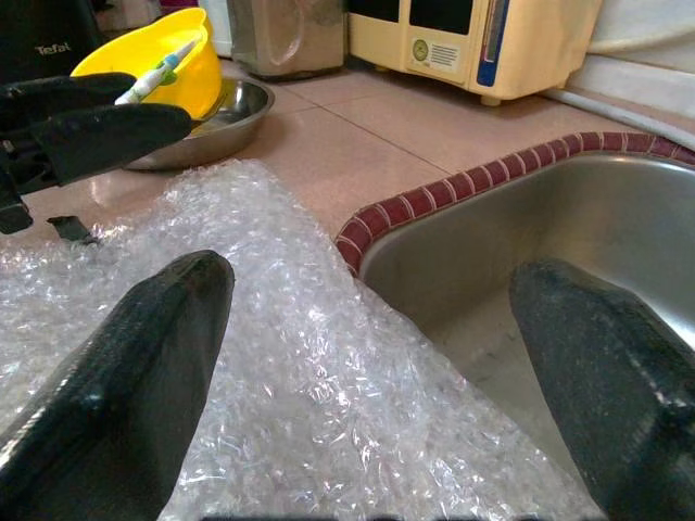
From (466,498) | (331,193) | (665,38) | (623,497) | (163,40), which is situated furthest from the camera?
(665,38)

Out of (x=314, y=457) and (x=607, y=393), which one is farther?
(x=314, y=457)

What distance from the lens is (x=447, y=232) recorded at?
299 mm

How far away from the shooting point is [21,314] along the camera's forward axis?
0.511 feet

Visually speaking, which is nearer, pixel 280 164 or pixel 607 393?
pixel 607 393

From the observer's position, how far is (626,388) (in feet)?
0.204

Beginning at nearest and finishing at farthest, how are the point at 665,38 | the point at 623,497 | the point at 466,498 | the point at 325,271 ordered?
the point at 623,497 < the point at 466,498 < the point at 325,271 < the point at 665,38

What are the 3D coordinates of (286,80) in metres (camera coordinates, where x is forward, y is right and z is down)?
(0.483, -0.065, -0.192)

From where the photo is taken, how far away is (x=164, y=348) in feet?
0.212

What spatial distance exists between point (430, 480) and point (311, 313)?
2.35 inches

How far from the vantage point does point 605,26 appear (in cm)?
42.1

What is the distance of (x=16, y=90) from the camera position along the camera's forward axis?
0.688 feet

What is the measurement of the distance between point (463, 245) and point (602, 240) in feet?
0.513

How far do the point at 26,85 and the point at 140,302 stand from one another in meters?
0.211

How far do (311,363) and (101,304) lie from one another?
3.35 inches

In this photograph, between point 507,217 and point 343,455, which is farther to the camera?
point 507,217

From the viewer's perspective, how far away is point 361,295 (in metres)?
0.148

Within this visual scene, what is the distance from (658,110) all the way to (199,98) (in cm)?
41.1

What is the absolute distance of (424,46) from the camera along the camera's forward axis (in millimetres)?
404

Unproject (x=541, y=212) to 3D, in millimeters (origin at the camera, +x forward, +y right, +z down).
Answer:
(359, 164, -34)

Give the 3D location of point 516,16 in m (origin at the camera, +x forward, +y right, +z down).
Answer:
(0.333, 0.133, -0.182)

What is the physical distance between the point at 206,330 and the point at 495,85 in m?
0.356

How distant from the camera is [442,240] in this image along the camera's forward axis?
0.299 metres
